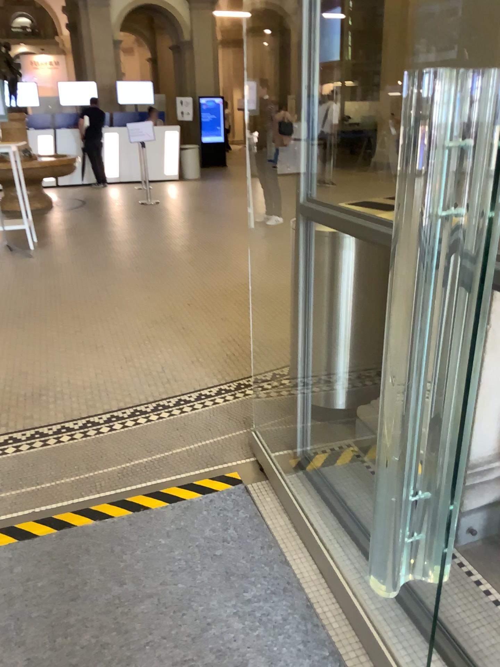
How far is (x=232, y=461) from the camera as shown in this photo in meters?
2.52

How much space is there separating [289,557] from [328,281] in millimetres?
1160

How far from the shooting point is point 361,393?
2711 mm

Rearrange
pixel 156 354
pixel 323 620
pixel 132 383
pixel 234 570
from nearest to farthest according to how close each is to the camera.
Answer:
pixel 323 620 < pixel 234 570 < pixel 132 383 < pixel 156 354

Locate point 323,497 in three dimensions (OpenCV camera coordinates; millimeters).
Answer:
(295, 681, 2266)

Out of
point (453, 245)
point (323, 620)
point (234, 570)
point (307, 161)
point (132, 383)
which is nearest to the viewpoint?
point (453, 245)

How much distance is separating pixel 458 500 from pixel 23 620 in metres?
1.39

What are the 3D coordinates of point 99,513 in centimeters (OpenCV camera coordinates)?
(-61, 72, 220)

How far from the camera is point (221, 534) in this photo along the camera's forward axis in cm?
207

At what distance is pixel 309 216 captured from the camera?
2002mm

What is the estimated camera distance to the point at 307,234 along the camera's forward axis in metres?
2.12

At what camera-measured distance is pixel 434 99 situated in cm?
98

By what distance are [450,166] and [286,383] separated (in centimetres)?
231

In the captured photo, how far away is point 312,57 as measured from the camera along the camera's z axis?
6.30 ft

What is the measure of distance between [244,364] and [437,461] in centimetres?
220

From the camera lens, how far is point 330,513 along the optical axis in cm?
217

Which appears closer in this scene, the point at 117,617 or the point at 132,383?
the point at 117,617

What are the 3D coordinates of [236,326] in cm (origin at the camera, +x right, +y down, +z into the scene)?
(-10, -4, 407)

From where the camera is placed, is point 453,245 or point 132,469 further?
point 132,469

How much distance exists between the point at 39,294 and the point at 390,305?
4227 mm

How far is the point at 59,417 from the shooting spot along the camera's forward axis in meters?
2.89

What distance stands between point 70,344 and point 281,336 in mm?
1460
